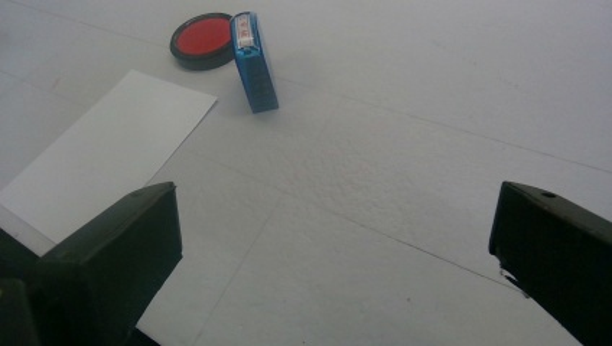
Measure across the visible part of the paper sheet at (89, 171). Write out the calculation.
Real span ≈ 15.0 cm
Edge pixels: (31, 226), (181, 87)
Span in pixels = √((181 - 31)² + (226 - 87)²) = 205 px
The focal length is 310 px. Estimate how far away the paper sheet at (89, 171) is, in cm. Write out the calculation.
Distance = focal length × real span / span in pixels = 310 × 15.0 / 205 = 22.7 cm
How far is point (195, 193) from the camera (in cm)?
21.4
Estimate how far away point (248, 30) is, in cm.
20.8
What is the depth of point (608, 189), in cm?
18.0
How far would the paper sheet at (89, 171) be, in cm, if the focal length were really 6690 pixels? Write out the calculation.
Distance = focal length × real span / span in pixels = 6690 × 15.0 / 205 = 489.5 cm
